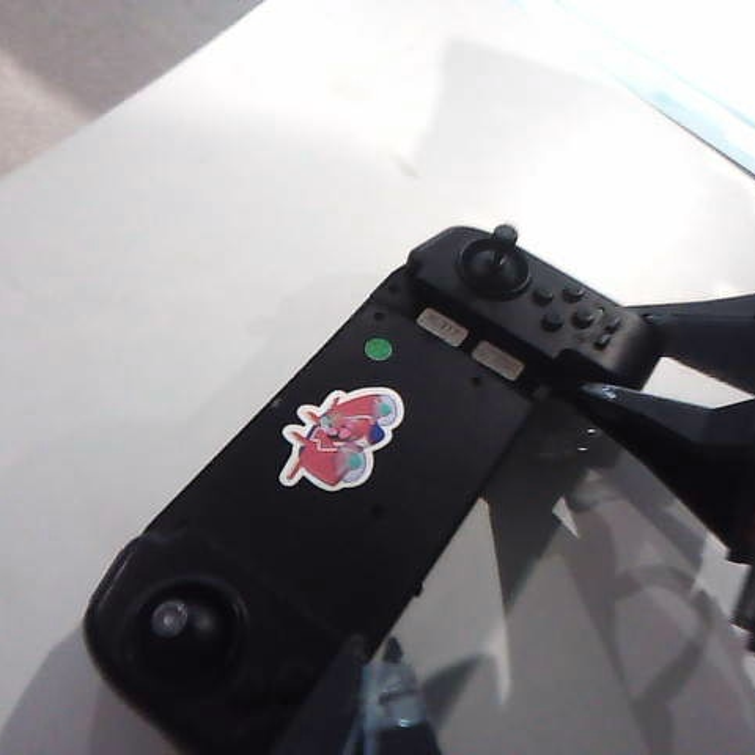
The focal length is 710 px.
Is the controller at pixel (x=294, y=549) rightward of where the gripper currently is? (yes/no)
no
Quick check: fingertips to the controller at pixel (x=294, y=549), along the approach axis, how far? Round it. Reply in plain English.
Depth-wise, along the approach, the controller at pixel (x=294, y=549) lies in front of the fingers by 11 centimetres.
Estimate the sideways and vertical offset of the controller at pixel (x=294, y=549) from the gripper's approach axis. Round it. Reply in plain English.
The alignment correction needed for the controller at pixel (x=294, y=549) in the gripper's frame is 4 centimetres left and 8 centimetres down.
